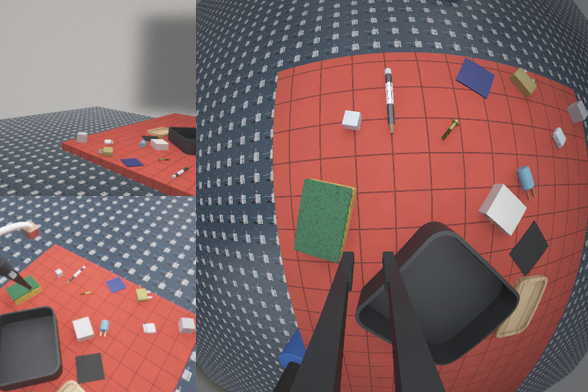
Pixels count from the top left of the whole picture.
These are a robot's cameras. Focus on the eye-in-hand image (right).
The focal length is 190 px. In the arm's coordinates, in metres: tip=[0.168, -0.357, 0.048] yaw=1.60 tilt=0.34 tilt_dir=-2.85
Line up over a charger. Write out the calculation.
Charger: at (526, 180)
Going straight down, the gripper lands at: (375, 227)
Error right in the picture ~ 0.224 m
Error up in the picture ~ 0.067 m
Picture right, in the arm's axes = (cos(yaw), sin(yaw)) = (cos(1.60), sin(1.60)) = (-0.029, 1.000)
Picture up, in the arm's axes = (-sin(yaw), cos(yaw)) = (-1.000, -0.029)
Move = error right * picture right + error up * picture up = 0.224 * (-0.029, 1.000) + 0.067 * (-1.000, -0.029) = (-0.073, 0.222) m
New position = tip + move = (0.168, -0.357) + (-0.073, 0.222) = (0.095, -0.135) m
Length of the move = sqrt((-0.073)**2 + 0.222**2) = 0.234 m
Already lined up (within 0.02 m)? 0.234 >= 0.02, so no
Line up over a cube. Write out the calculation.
Cube: at (352, 120)
Going straight down, the gripper lands at: (375, 227)
Error right in the picture ~ -0.028 m
Error up in the picture ~ 0.141 m
Picture right, in the arm's axes = (cos(yaw), sin(yaw)) = (cos(1.60), sin(1.60)) = (-0.029, 1.000)
Picture up, in the arm's axes = (-sin(yaw), cos(yaw)) = (-1.000, -0.029)
Move = error right * picture right + error up * picture up = -0.028 * (-0.029, 1.000) + 0.141 * (-1.000, -0.029) = (-0.140, -0.032) m
New position = tip + move = (0.168, -0.357) + (-0.140, -0.032) = (0.028, -0.389) m
Length of the move = sqrt((-0.140)**2 + (-0.032)**2) = 0.144 m
Already lined up (within 0.02 m)? 0.144 >= 0.02, so no
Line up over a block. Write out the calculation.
Block: at (502, 208)
Going straight down, the gripper lands at: (375, 227)
Error right in the picture ~ 0.175 m
Error up in the picture ~ 0.029 m
Picture right, in the arm's axes = (cos(yaw), sin(yaw)) = (cos(1.60), sin(1.60)) = (-0.029, 1.000)
Picture up, in the arm's axes = (-sin(yaw), cos(yaw)) = (-1.000, -0.029)
Move = error right * picture right + error up * picture up = 0.175 * (-0.029, 1.000) + 0.029 * (-1.000, -0.029) = (-0.034, 0.174) m
New position = tip + move = (0.168, -0.357) + (-0.034, 0.174) = (0.134, -0.183) m
Length of the move = sqrt((-0.034)**2 + 0.174**2) = 0.177 m
Already lined up (within 0.02 m)? 0.177 >= 0.02, so no
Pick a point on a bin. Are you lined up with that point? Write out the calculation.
Bin: at (442, 294)
Going straight down, the gripper lands at: (375, 227)
Error right in the picture ~ 0.104 m
Error up in the picture ~ -0.107 m
Picture right, in the arm's axes = (cos(yaw), sin(yaw)) = (cos(1.60), sin(1.60)) = (-0.029, 1.000)
Picture up, in the arm's axes = (-sin(yaw), cos(yaw)) = (-1.000, -0.029)
Move = error right * picture right + error up * picture up = 0.104 * (-0.029, 1.000) + (-0.107) * (-1.000, -0.029) = (0.104, 0.107) m
New position = tip + move = (0.168, -0.357) + (0.104, 0.107) = (0.272, -0.250) m
Length of the move = sqrt(0.104**2 + 0.107**2) = 0.149 m
Lined up (within 0.02 m)? 0.149 >= 0.02, so no
